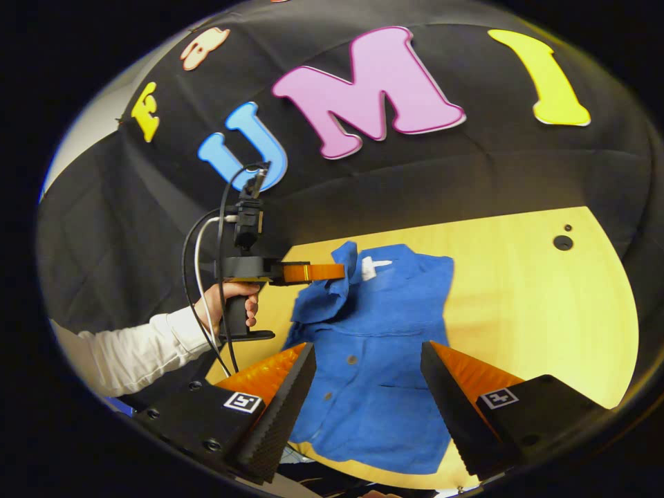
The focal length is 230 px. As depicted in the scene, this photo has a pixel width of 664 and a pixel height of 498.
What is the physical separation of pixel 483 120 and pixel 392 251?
17.97 inches

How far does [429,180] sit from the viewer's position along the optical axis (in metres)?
0.488

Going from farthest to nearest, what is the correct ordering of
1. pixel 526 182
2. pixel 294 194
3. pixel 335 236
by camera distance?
pixel 335 236
pixel 294 194
pixel 526 182

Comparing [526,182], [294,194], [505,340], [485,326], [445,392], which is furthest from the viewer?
[294,194]

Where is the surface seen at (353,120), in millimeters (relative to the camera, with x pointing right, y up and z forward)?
(38, 326, 419)

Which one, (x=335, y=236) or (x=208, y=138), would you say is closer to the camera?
(x=208, y=138)

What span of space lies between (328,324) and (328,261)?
0.322 m

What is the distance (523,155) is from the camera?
306 mm

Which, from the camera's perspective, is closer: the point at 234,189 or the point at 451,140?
the point at 451,140

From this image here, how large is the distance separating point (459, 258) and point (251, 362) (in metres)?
0.680

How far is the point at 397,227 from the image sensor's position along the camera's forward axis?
0.691m

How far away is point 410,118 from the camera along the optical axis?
1.193ft

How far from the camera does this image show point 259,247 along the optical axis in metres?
1.141

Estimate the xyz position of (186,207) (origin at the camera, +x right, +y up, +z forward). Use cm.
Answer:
(-72.5, 23.0, 90.9)

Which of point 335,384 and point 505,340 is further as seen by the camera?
point 335,384

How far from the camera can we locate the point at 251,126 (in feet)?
1.672

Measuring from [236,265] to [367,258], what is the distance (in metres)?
0.465

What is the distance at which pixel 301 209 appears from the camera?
2.517ft

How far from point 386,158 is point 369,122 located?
11.2 cm

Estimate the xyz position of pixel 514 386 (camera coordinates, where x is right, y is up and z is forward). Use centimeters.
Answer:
(7.5, -6.8, 5.2)

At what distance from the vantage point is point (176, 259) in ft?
2.993

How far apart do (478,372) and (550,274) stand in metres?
0.405

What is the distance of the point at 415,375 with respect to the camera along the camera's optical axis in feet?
0.977
